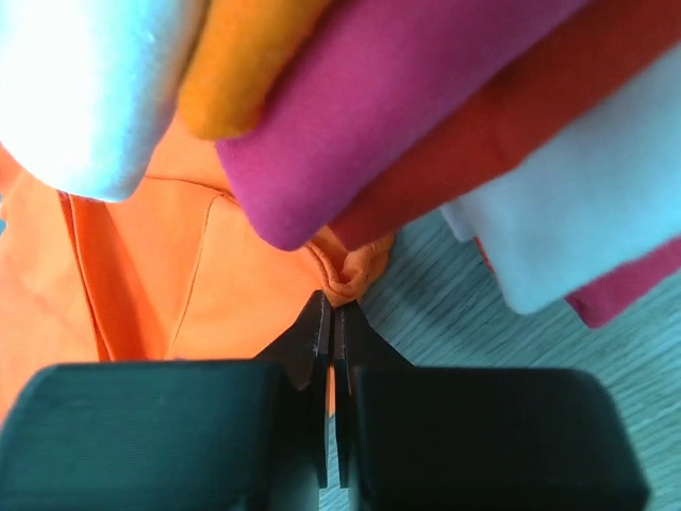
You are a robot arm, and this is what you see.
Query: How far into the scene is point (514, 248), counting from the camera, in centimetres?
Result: The depth is 7.5 cm.
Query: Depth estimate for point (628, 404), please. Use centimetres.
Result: 11.9 cm.
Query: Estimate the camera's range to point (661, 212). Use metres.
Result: Close to 0.062 m.
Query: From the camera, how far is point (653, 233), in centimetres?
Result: It's roughly 6.3 cm from the lens.
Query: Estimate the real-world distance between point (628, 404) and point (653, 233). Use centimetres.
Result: It's about 8.1 cm.
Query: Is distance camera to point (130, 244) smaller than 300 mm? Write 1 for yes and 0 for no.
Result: 1
